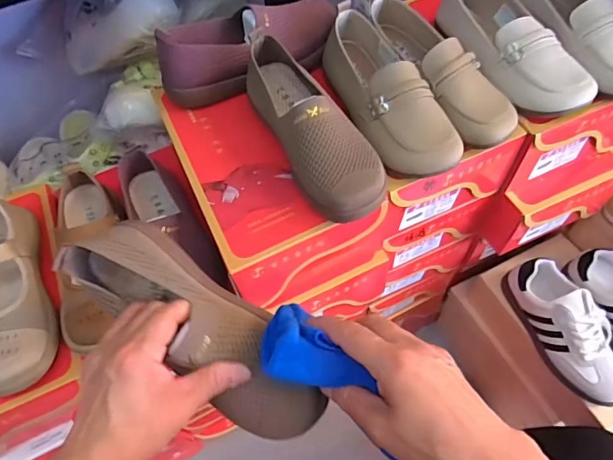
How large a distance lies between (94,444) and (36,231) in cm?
39.0

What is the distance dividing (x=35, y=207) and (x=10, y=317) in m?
0.184

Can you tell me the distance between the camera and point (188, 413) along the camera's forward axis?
30.3cm

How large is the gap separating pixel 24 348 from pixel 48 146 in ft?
1.504

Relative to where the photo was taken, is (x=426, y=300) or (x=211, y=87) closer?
(x=211, y=87)

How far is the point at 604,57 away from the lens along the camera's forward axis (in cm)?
52.4

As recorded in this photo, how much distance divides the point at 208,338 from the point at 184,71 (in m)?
0.355

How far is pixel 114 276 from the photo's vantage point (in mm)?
399

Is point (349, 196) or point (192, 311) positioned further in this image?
point (349, 196)

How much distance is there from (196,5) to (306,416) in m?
0.625

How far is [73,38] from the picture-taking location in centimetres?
69.7

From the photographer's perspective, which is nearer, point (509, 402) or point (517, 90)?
point (517, 90)

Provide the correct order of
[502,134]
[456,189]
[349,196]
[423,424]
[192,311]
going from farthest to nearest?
[456,189] > [502,134] > [349,196] > [192,311] > [423,424]

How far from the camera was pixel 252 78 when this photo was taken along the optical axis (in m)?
0.510

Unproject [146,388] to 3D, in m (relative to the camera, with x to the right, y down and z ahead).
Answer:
(-0.105, 0.103, 0.290)

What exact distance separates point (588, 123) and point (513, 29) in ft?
0.488

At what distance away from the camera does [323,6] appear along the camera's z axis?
59.9 centimetres

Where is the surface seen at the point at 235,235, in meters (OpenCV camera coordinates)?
(-0.075, 0.006, 0.470)

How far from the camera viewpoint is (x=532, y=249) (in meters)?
0.882

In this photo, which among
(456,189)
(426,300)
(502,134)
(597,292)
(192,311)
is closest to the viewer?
(192,311)

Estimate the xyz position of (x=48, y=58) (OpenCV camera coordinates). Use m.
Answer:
(-0.434, -0.287, 0.741)

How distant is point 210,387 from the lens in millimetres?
318

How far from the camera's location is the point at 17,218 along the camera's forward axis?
0.555 m
